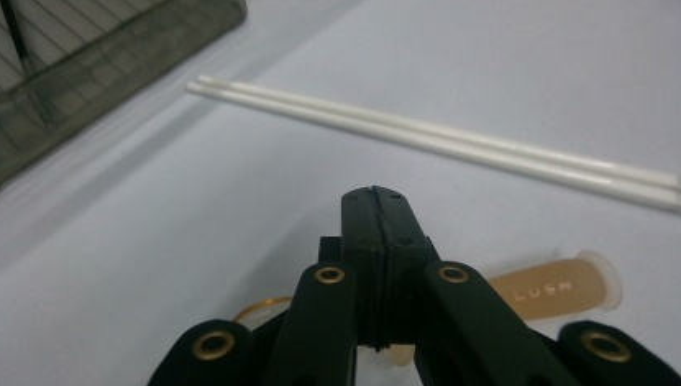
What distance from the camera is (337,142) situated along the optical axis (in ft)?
0.517

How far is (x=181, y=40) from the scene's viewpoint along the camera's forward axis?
6.39 inches

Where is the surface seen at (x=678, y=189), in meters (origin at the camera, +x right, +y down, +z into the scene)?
(0.146, -0.001, 0.154)

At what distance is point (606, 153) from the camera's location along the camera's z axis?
0.530ft

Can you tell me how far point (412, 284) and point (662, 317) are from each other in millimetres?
118

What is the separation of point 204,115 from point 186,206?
0.145 ft

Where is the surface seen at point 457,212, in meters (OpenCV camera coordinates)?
(0.047, 0.008, 0.145)

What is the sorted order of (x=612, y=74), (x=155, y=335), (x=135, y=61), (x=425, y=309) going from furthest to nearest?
1. (x=612, y=74)
2. (x=135, y=61)
3. (x=155, y=335)
4. (x=425, y=309)

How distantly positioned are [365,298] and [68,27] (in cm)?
20.4

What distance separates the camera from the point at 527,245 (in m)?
0.140

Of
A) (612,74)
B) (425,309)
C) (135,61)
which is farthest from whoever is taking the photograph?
(612,74)

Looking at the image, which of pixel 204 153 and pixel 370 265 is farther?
pixel 204 153

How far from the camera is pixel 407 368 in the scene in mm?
103

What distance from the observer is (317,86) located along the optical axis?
6.73 inches

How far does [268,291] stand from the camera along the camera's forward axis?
5.03 inches

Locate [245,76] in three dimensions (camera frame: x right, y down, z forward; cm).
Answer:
(-4.6, -5.6, 17.2)

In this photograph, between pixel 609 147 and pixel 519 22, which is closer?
pixel 609 147

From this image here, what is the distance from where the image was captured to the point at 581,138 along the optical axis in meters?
0.165

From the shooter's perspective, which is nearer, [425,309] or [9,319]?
[425,309]

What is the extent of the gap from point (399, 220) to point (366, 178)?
65 millimetres

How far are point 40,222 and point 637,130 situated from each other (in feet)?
0.859

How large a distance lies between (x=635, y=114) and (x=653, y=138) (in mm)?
15

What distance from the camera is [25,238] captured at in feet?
0.433
